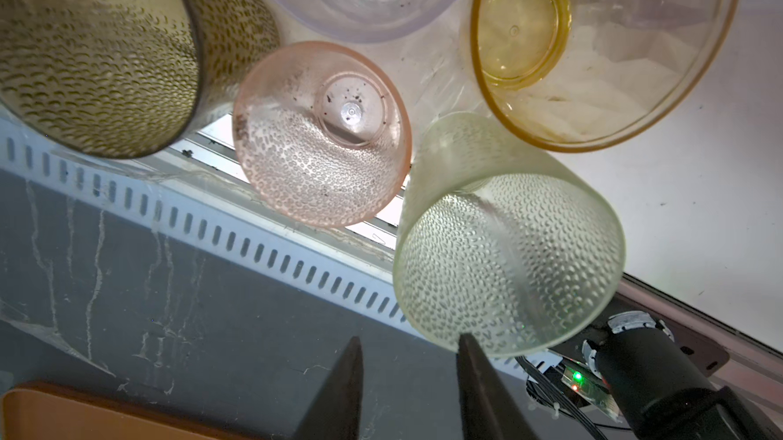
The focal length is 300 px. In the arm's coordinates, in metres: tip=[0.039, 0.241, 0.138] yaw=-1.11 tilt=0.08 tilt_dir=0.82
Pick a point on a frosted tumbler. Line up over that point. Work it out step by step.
Frosted tumbler: pixel (509, 261)
Going straight down, the gripper lands at: (404, 305)
Offset right in the image ≈ 0.047 m
Offset up in the image ≈ 0.001 m
Image right, in the arm's axes = (cos(yaw), sin(yaw)) = (cos(-1.11), sin(-1.11)) = (0.445, -0.896)
Image up, in the arm's axes = (-sin(yaw), cos(yaw)) = (0.896, 0.445)
Move = offset right · image right + offset up · image up = 0.047 · (0.445, -0.896) + 0.001 · (0.896, 0.445) = (0.022, -0.042) m
Target = tip + move = (0.039, 0.241) + (0.022, -0.042) = (0.061, 0.199) m
Distance to move = √(0.022² + (-0.042)²) = 0.047 m
Lined up before the move (within 0.02 m)? 0.047 ≥ 0.02, so no
